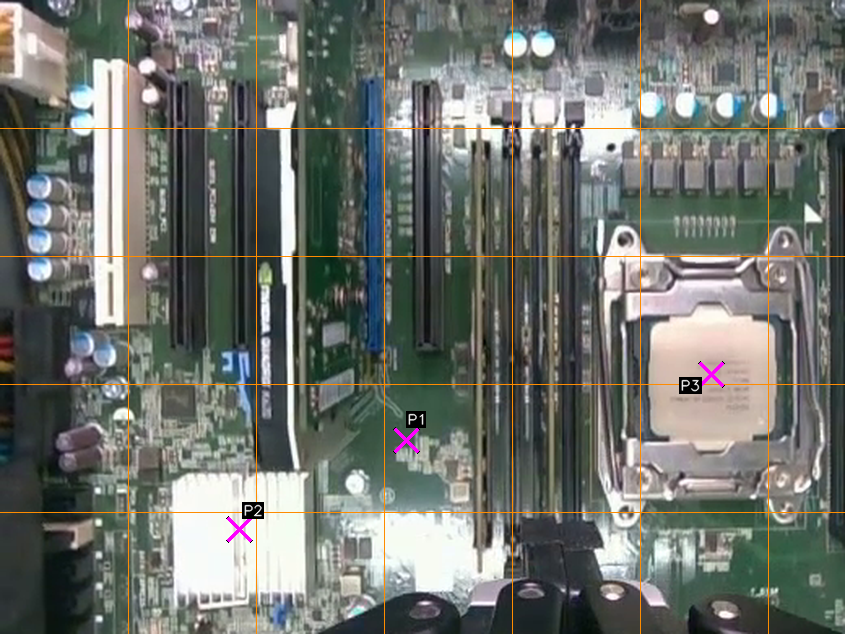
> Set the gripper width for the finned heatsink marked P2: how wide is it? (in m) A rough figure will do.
0.04
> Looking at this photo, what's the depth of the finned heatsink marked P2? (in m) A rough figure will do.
0.21
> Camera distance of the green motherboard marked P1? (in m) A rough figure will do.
0.22
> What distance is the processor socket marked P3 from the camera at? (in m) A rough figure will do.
0.22
